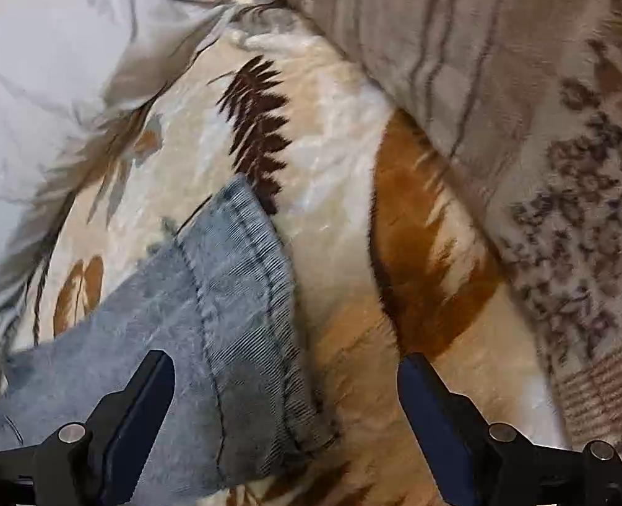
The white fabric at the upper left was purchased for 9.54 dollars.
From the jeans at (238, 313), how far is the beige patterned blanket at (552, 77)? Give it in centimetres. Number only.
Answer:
18.5
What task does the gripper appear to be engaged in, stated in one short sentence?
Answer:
The gripper appears to be approaching a denim garment in order to handle it.
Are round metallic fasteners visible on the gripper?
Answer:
Yes, they are visible.
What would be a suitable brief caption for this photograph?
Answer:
Denim garment on a leaf-patterned blanket
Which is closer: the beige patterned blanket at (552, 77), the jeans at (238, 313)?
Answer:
beige patterned blanket
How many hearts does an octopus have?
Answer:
An octopus has three hearts.
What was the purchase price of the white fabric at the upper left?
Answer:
9.54 dollars
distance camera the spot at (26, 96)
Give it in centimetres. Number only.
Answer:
30.8
